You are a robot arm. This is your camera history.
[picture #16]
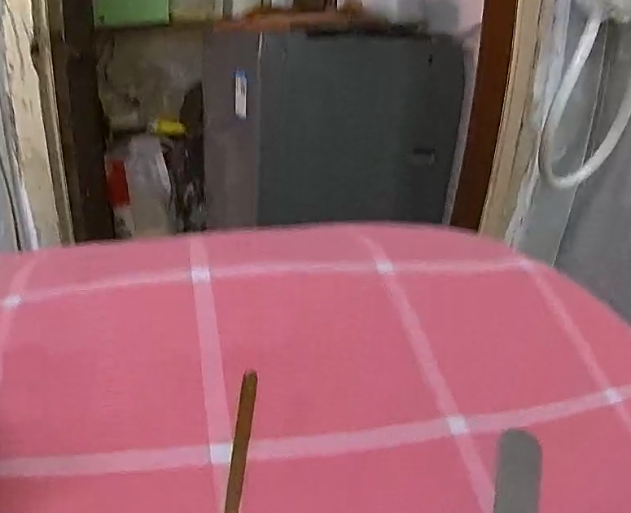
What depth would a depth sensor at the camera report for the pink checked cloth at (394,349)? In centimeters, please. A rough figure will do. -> 23
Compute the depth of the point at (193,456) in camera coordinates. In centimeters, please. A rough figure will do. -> 17
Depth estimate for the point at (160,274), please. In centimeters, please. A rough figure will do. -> 25
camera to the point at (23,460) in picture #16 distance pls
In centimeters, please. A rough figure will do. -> 16
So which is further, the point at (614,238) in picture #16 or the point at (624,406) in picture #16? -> point at (614,238) in picture #16
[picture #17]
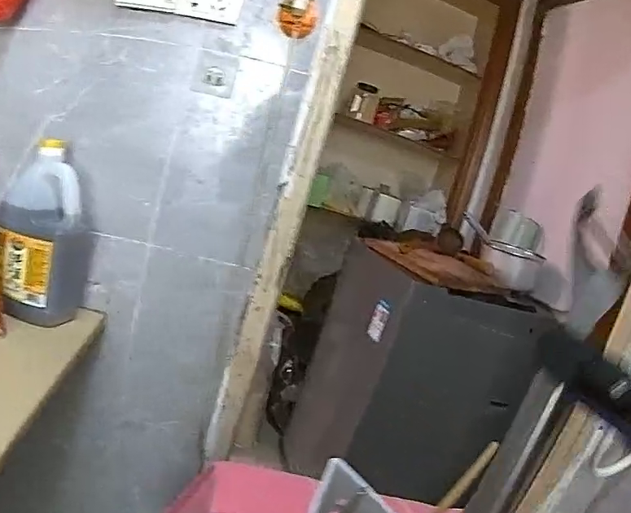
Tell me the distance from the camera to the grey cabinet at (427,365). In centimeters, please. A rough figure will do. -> 119
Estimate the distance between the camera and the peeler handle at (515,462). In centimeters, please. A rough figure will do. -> 16
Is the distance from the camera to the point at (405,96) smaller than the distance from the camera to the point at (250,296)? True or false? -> false
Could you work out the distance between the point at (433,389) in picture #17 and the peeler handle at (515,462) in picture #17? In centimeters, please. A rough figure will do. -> 110
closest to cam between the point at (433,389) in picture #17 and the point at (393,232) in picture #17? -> point at (433,389) in picture #17
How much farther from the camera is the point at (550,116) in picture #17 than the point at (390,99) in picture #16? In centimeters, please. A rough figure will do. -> 56
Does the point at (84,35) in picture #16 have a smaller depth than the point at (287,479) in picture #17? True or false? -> false
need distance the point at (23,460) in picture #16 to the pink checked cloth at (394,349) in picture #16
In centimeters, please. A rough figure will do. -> 17
